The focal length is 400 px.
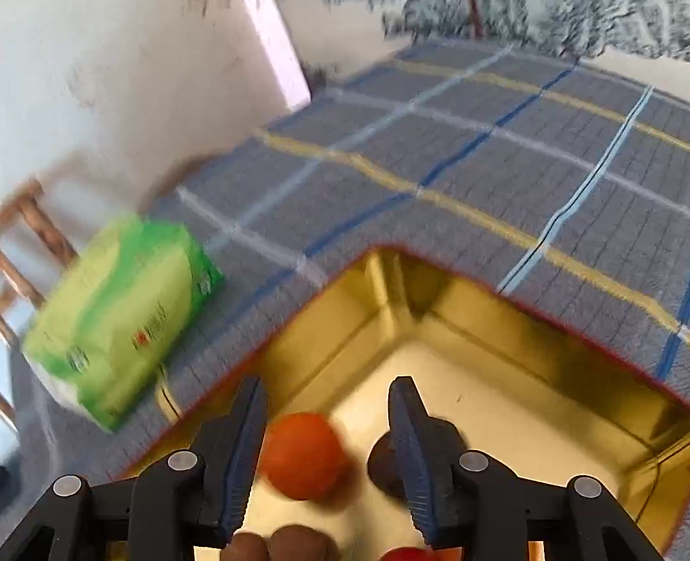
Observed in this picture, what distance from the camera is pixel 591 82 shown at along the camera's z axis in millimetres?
355

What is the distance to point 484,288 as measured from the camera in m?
0.15

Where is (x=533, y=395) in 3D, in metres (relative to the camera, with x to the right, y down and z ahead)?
(0.089, 0.053, 0.165)

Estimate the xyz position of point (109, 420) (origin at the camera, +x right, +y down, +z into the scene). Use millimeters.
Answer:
(-145, 87, 201)

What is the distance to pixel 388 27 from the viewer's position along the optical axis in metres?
0.65

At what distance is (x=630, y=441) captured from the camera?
0.432ft

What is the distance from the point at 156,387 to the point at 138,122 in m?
0.78

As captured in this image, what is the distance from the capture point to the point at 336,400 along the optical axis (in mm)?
194

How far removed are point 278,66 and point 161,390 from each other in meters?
0.97

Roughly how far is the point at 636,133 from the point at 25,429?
1.938ft

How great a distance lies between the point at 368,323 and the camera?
211 mm

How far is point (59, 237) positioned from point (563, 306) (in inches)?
29.96

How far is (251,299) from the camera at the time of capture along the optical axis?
0.752 feet

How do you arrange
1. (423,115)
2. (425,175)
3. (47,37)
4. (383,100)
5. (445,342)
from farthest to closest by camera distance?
(47,37)
(383,100)
(423,115)
(425,175)
(445,342)

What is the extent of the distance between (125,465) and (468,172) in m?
0.30

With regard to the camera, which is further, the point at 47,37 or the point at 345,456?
the point at 47,37

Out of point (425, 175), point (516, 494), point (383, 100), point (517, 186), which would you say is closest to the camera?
point (516, 494)

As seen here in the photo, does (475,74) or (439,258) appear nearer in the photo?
(439,258)

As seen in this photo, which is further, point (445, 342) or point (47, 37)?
point (47, 37)

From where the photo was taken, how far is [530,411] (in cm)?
16.1

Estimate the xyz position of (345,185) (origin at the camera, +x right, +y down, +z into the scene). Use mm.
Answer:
(0, -75, 309)

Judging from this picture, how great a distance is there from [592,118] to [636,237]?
0.547ft

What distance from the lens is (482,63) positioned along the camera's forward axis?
0.43m
